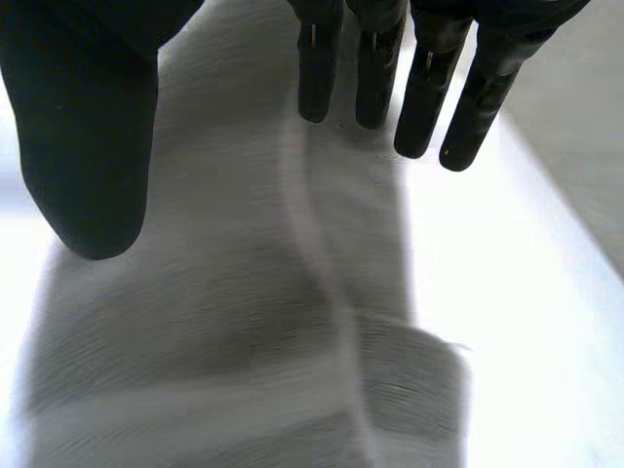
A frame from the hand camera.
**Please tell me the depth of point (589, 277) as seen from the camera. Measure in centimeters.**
60.1

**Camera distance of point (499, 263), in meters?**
0.551

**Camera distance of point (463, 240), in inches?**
21.7

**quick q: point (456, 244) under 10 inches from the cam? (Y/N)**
N

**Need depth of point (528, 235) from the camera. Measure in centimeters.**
61.3

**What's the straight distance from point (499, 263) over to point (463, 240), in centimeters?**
6.3

